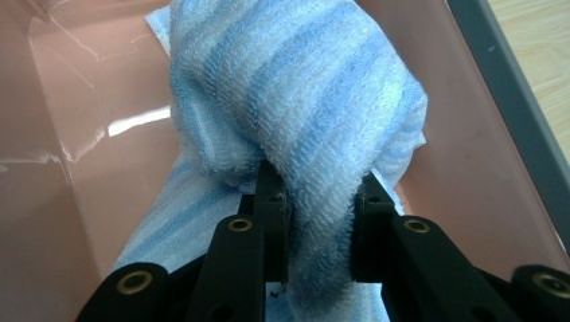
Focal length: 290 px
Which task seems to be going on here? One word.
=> Grasping
Compute the depth of the blue striped towel near <296, 101> in camera coordinates.
=> I'd say 85 millimeters.
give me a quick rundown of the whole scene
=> A black two-fingered gripper is pinching a bunched-up blue striped towel. The towel is over a shiny pinkish-brown bin with a dark rim. A bit of light wood-look surface shows outside the bin at the top right.
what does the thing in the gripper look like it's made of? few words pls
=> Soft terry-style fabric
How far is the spot at <89, 226> from me, looking through this camera?
=> Roughly 147 millimeters from the viewpoint.
I'm wondering how far the spot at <89, 226> is from the blue striped towel near <296, 101>.
=> I get 130 millimeters.
